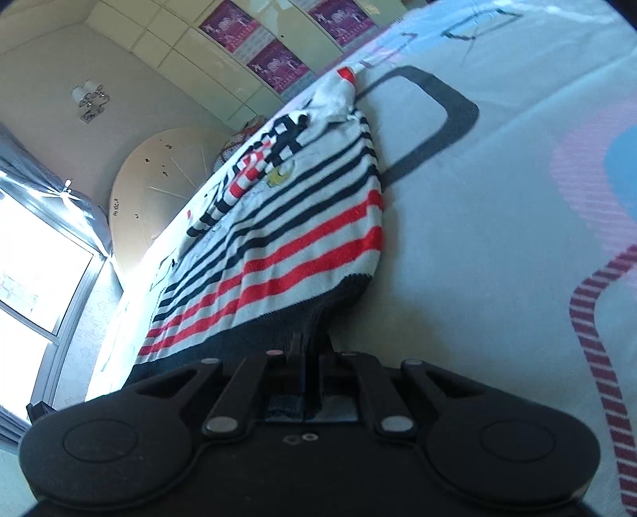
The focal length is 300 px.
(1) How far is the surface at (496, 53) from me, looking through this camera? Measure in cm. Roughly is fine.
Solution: 19cm
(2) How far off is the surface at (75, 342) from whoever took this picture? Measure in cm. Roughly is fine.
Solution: 103cm
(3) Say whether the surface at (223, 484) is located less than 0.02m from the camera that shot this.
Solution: no
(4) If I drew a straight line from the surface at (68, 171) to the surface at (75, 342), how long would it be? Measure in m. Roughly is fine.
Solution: 1.00m
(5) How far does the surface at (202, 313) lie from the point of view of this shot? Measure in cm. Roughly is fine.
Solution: 34cm
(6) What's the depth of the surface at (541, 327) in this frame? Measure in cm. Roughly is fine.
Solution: 10cm
